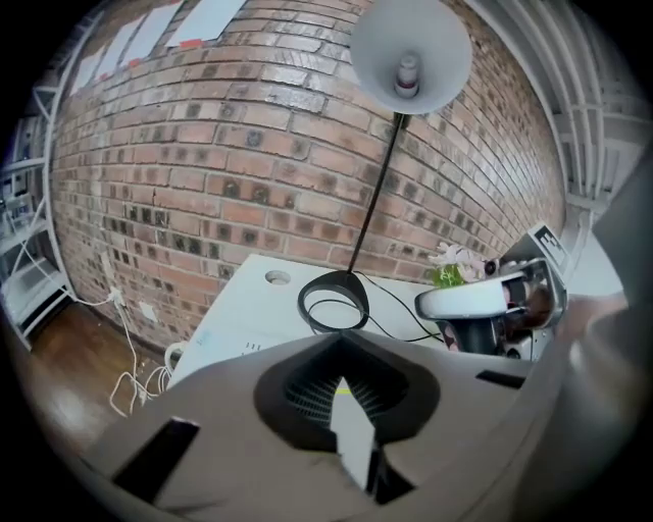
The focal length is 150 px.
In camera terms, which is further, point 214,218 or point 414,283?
point 414,283

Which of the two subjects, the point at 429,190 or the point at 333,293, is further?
the point at 429,190

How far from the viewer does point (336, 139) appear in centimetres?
31.4

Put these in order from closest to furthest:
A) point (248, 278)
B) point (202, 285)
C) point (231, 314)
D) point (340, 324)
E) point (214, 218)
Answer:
point (231, 314)
point (340, 324)
point (248, 278)
point (214, 218)
point (202, 285)

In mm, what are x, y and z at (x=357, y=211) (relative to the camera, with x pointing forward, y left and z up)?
(397, -54, 118)

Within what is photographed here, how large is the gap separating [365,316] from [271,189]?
0.350 m

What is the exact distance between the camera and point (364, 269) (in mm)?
476

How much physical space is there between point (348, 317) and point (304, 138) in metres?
0.402

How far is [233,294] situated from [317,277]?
0.585 feet

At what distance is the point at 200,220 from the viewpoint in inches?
12.63

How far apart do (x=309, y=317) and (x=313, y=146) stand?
36.4cm

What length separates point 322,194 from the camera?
36.3 centimetres

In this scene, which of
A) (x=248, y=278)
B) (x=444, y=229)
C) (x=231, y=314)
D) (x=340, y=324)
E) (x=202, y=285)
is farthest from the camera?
(x=444, y=229)

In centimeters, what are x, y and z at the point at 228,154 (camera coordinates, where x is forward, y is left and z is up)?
(27.7, 25.6, 23.8)

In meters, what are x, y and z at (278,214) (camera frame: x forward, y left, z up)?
(0.362, 0.147, 0.103)

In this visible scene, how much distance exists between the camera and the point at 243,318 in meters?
0.202

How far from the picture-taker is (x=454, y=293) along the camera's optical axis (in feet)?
0.349

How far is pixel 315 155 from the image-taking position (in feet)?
1.056

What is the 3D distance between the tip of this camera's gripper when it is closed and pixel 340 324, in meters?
0.160

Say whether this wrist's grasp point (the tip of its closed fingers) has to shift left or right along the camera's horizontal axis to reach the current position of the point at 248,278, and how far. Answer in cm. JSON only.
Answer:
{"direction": "left", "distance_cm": 19.0}

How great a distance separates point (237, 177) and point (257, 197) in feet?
0.229

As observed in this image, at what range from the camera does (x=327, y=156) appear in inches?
12.88

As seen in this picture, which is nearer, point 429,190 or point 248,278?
point 248,278

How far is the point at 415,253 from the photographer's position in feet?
1.612

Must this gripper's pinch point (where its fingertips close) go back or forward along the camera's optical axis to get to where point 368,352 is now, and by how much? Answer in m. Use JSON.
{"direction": "back", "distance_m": 0.035}

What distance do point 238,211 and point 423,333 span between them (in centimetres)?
51.8

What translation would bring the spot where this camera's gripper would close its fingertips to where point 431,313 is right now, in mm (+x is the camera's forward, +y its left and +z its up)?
(3, -71, 5)
